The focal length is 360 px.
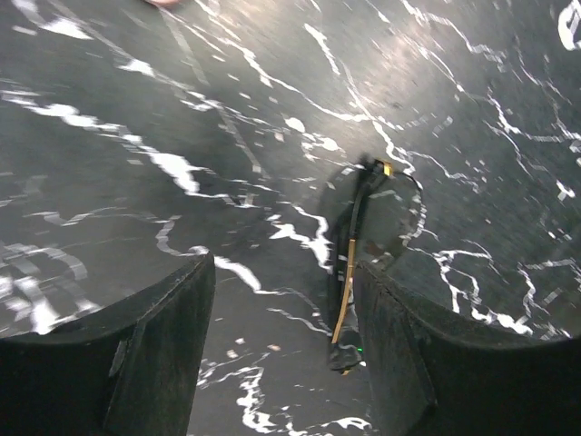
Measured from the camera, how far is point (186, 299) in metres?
0.11

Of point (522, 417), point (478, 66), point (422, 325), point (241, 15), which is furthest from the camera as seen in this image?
point (478, 66)

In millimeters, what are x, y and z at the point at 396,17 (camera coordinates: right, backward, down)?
(58, -182, -105)

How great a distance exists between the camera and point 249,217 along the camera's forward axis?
20.8 centimetres

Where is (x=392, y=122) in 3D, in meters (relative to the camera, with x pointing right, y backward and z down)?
(0.061, -0.201, -0.055)

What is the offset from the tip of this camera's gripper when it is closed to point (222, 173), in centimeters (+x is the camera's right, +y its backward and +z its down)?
(-3.2, -4.8, -4.5)

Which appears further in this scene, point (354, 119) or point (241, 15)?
point (354, 119)

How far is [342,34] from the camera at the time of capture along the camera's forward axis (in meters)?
0.18

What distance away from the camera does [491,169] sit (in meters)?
0.22

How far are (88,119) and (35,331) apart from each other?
13.4 cm

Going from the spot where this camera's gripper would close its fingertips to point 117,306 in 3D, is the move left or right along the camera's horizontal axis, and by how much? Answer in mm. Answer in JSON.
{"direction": "left", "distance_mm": 41}

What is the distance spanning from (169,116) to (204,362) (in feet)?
0.52

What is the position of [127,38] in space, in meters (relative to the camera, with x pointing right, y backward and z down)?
(-0.075, -0.169, -0.087)

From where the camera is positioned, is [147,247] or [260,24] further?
[147,247]

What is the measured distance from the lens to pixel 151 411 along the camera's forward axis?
84mm

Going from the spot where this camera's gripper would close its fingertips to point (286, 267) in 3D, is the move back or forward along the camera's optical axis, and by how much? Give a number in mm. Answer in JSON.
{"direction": "forward", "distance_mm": 73}

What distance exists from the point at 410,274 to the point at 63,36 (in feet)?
0.78

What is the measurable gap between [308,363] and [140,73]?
210mm

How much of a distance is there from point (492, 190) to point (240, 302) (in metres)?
0.17

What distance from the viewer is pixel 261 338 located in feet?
0.78

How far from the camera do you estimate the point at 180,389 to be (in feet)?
0.34

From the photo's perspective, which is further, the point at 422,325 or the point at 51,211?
the point at 51,211

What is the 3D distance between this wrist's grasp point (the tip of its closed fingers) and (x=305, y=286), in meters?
0.09

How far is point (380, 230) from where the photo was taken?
22.3 centimetres

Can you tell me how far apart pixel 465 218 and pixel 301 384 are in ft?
0.53

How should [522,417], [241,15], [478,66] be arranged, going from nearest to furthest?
[522,417] → [241,15] → [478,66]

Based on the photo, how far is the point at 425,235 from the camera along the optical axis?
0.23 metres
